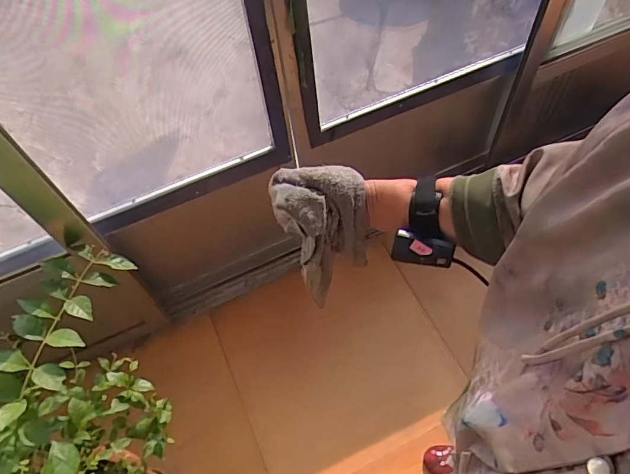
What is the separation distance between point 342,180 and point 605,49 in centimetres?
109.4

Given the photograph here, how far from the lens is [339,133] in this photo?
1.155 m

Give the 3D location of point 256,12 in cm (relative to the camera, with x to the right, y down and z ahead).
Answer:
(-10.8, -41.3, 84.8)

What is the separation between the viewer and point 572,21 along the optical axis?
156.5 centimetres

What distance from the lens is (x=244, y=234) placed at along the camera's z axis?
4.357ft

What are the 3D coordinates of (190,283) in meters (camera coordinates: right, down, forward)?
(-0.367, 0.138, 1.373)

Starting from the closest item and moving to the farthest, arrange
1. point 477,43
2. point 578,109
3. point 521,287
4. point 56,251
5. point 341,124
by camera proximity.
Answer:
point 521,287 < point 56,251 < point 341,124 < point 578,109 < point 477,43

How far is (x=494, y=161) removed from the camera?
150.4cm

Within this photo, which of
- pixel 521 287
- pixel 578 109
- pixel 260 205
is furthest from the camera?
pixel 578 109

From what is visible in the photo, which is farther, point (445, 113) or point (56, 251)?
point (445, 113)

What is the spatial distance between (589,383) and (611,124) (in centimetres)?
16.0

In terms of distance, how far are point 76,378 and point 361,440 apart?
73.3cm

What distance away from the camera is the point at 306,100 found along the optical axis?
3.444 feet

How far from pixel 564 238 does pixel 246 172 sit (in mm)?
899

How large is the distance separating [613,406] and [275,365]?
3.938ft

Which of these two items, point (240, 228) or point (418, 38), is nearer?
point (240, 228)

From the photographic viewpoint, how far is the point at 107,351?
1.308 metres

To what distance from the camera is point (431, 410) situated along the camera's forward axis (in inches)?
50.19

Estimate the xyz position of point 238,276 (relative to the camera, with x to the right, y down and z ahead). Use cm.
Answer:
(-23.4, 12.1, 142.1)

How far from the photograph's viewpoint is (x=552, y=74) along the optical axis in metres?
1.223

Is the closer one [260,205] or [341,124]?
[341,124]

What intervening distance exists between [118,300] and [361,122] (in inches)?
30.77

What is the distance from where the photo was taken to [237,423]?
1266 mm
